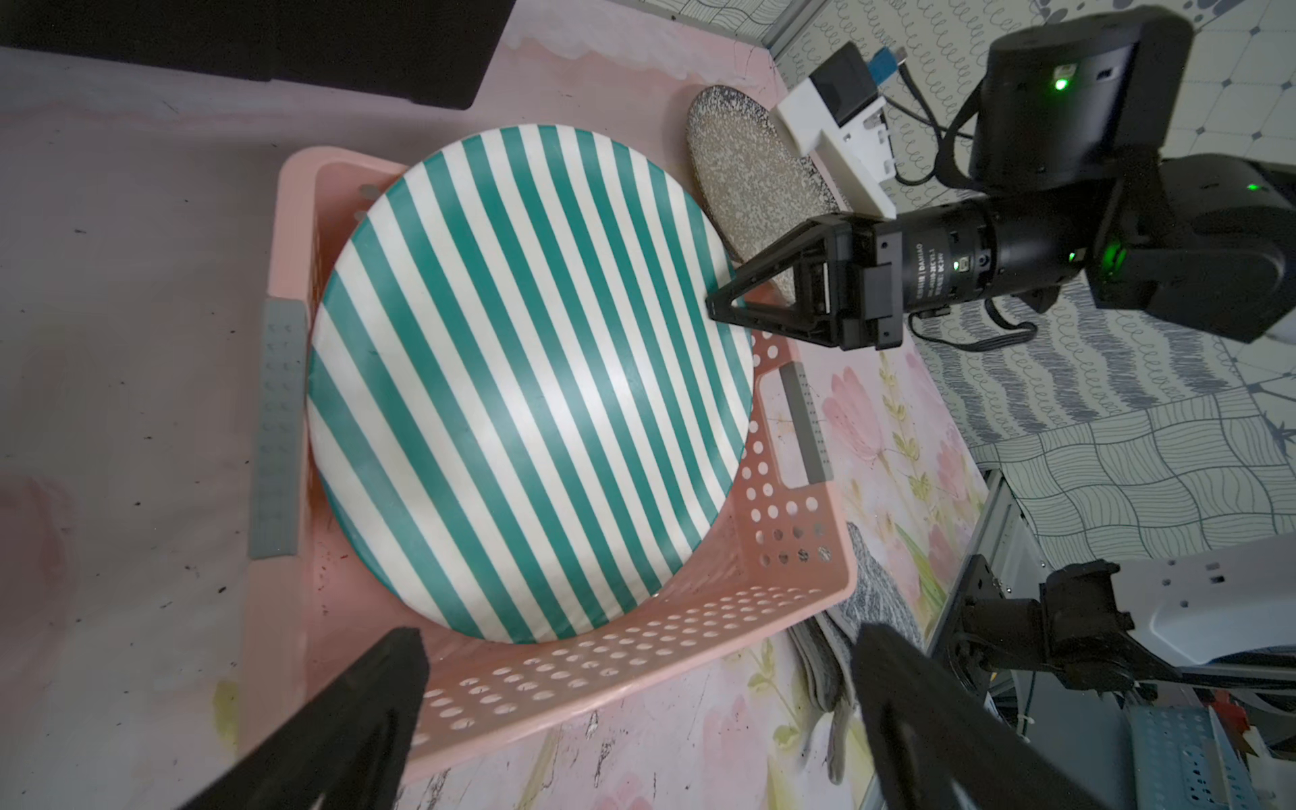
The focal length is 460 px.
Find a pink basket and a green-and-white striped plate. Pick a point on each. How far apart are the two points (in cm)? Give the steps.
Pink basket: pixel (749, 583), depth ≈ 32.2 cm
Green-and-white striped plate: pixel (528, 403), depth ≈ 22.7 cm
Difference in the image plane ≈ 18.0 cm
Depth difference = 32.2 - 22.7 = 9.5 cm
Straight-line distance = sqrt(difference in the image plane^2 + depth difference^2) = sqrt(18.0^2 + 9.5^2) = 20.4 cm
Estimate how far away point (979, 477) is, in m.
0.655
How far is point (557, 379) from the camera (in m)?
0.235
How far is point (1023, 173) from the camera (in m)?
0.229
